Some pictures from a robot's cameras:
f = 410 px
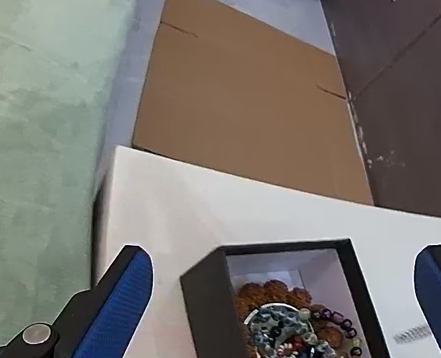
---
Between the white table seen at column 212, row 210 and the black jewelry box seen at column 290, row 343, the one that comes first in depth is the black jewelry box.
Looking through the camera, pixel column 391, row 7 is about one thousand two hundred twelve millimetres away.
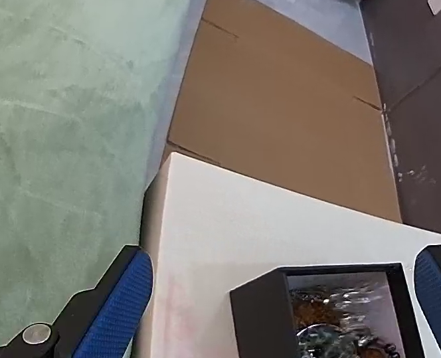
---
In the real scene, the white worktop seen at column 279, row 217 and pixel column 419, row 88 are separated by one thousand seventy-four millimetres, point to point.
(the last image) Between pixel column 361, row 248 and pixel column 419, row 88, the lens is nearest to pixel column 361, row 248.
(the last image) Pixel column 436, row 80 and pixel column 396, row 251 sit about nine hundred sixty-seven millimetres from each other.
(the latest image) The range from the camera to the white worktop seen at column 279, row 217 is three hundred five millimetres.
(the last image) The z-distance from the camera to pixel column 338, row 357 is two hundred thirty-nine millimetres.
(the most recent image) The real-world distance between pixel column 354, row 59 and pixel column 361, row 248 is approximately one thousand two hundred nine millimetres.
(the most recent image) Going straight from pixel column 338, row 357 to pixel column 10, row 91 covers two hundred seventy-three millimetres.
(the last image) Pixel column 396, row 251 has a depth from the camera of three hundred forty-eight millimetres.
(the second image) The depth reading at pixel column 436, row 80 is one thousand ninety-six millimetres.
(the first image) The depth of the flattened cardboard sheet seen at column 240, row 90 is one thousand ninety-nine millimetres.
